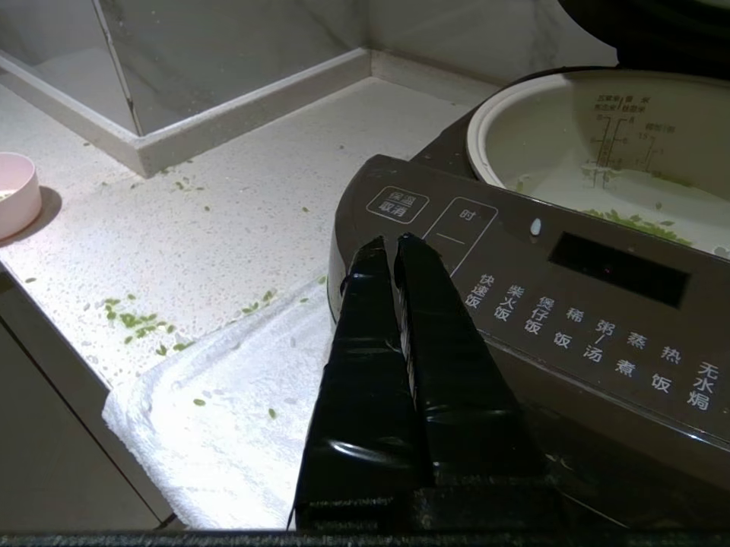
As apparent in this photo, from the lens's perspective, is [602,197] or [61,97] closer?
[602,197]

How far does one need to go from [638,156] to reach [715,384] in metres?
0.31

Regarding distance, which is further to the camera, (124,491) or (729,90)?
(124,491)

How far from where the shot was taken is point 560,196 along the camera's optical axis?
0.39m

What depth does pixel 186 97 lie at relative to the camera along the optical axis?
22.79 inches

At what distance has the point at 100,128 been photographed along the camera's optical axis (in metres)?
0.59

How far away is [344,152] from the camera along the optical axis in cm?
61.2

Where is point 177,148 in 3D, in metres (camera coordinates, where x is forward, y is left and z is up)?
(0.585, 0.229, 0.152)

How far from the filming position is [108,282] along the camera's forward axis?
17.51 inches

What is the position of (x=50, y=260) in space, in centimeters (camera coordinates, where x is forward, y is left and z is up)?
(46.7, 30.7, 1.2)

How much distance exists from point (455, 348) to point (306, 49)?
692mm

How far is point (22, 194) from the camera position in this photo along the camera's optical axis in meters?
0.48

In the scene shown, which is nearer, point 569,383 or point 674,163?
point 569,383

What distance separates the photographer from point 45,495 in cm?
71.6

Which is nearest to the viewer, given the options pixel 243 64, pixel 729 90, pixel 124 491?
pixel 729 90

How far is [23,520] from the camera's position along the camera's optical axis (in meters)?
0.71

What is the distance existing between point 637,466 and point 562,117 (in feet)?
0.97

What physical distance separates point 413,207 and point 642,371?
0.327 ft

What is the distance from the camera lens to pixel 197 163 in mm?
595

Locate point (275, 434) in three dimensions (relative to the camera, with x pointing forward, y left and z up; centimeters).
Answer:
(32.6, 6.1, -10.8)

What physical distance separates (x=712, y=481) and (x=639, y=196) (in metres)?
0.32

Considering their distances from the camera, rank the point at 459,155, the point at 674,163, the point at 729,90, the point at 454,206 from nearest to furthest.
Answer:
the point at 454,206, the point at 459,155, the point at 729,90, the point at 674,163

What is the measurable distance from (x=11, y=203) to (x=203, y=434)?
331 millimetres
